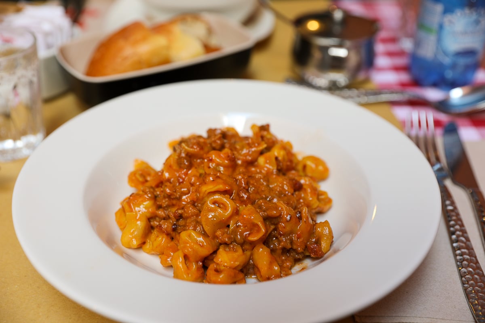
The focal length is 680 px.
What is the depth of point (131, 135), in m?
0.525
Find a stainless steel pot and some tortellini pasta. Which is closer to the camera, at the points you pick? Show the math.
Stainless steel pot: at (333, 48), depth ≈ 62.3 cm
Tortellini pasta: at (228, 208), depth ≈ 44.1 cm
Compare the depths: 44.1 < 62.3
Closer to the camera: tortellini pasta
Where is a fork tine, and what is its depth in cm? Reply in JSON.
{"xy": [433, 142], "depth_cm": 55.6}
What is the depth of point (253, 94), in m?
0.567
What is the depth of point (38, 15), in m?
0.646
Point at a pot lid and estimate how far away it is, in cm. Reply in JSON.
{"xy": [335, 26], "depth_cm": 64.2}
